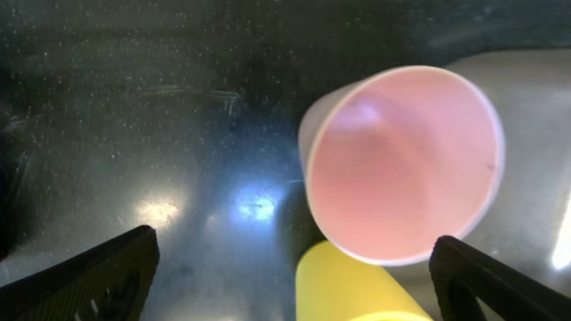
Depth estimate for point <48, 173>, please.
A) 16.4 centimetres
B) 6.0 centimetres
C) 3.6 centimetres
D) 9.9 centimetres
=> A
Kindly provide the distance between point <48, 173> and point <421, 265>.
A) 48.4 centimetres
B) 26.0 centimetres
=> B
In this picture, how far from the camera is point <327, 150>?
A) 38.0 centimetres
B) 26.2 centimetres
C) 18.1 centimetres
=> C
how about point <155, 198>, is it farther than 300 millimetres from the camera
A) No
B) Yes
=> A
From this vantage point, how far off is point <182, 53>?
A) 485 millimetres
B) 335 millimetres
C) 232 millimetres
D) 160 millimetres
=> D
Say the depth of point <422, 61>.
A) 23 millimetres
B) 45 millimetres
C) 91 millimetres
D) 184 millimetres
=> D
